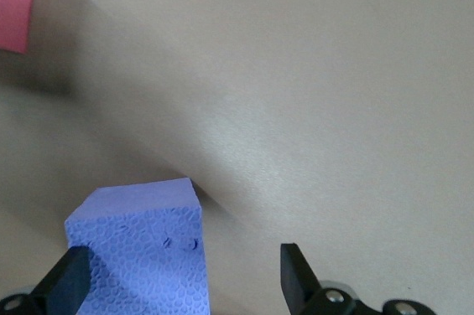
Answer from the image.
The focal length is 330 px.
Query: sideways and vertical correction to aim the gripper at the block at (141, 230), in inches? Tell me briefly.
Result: 0.7 inches to the left and 0.7 inches up, roughly.
